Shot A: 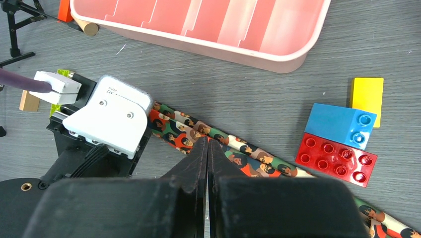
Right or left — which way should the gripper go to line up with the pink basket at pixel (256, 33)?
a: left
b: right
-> b
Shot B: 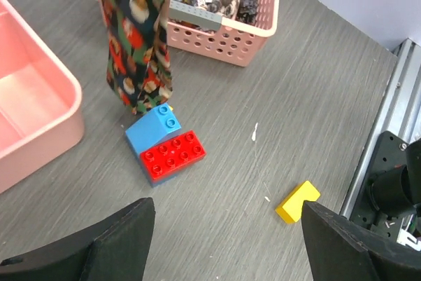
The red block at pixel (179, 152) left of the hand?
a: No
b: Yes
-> b
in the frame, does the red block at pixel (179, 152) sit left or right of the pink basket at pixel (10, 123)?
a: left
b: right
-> b
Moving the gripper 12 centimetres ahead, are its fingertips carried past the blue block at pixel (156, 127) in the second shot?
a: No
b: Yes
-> a
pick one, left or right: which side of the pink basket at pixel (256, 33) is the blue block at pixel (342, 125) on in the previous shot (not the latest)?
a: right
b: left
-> a
